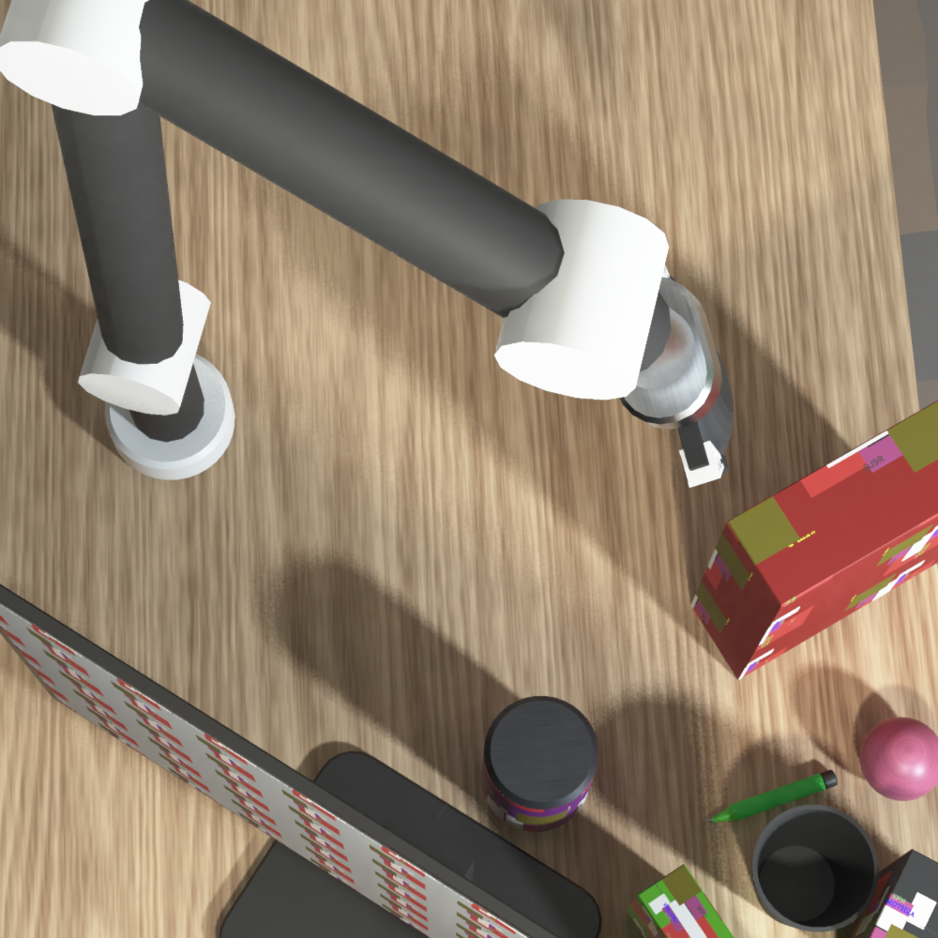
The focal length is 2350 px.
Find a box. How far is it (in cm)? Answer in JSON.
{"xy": [824, 546], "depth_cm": 143.8}
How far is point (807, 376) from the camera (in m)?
1.705
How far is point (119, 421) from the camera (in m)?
1.653
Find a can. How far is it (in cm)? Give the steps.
Location: (538, 763)
Opposite edges: (484, 745), (591, 781)
Size in the image = sqrt((591 - 484)**2 + (781 - 745)**2) = 113 px
Real size ~ 7.2 cm
Distance from the camera = focal length * real size / size in the image = 2350 * 7.2 / 113 = 149.7 cm
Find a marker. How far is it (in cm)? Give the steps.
Location: (777, 797)
Opposite edges: (705, 822), (835, 776)
Size in the image = sqrt((835 - 705)**2 + (822 - 776)**2) = 138 px
Real size ~ 9.5 cm
Distance from the camera = focal length * real size / size in the image = 2350 * 9.5 / 138 = 161.8 cm
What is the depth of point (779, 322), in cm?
171.7
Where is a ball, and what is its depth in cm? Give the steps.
Location: (900, 759)
Opposite edges: (899, 717), (899, 800)
Size in the image = 800 - 717 = 83 px
Real size ~ 5.6 cm
Distance from the camera = focal length * real size / size in the image = 2350 * 5.6 / 83 = 158.6 cm
